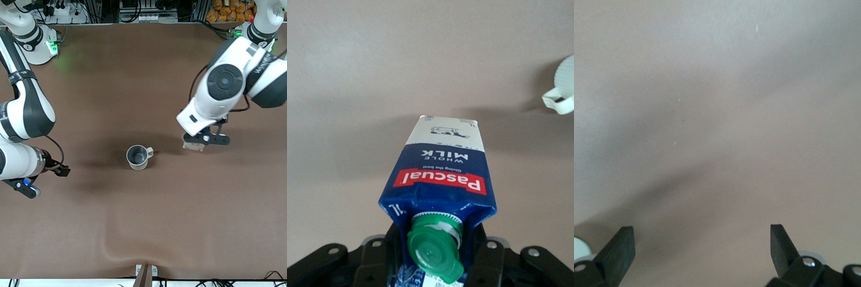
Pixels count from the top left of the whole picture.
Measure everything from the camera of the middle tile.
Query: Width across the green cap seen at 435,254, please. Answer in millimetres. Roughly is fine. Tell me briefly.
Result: Close to 28 mm.
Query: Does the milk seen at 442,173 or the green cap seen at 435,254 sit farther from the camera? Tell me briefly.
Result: The milk lies farther out.
